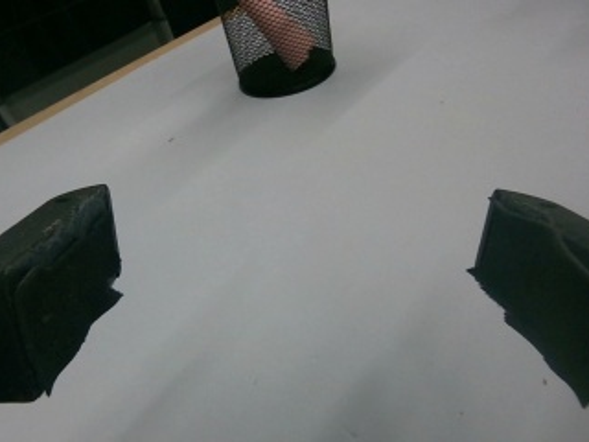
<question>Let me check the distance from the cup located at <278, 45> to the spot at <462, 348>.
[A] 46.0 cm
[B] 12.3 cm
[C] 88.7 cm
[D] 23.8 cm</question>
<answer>D</answer>
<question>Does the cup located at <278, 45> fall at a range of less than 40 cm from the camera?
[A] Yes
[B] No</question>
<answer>A</answer>
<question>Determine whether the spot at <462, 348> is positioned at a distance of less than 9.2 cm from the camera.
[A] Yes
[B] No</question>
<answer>B</answer>
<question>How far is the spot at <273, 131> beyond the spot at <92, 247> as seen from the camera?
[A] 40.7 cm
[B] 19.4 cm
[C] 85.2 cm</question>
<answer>B</answer>
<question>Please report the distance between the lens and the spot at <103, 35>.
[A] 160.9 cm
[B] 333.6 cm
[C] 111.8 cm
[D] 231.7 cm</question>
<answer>A</answer>
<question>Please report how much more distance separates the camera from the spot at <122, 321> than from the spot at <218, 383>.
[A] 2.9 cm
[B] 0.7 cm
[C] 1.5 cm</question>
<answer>A</answer>
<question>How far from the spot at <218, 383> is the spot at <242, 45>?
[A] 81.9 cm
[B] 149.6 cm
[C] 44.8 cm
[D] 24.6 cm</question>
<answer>D</answer>
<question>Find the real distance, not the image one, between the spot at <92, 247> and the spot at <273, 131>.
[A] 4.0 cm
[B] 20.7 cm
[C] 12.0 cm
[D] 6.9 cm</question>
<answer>B</answer>
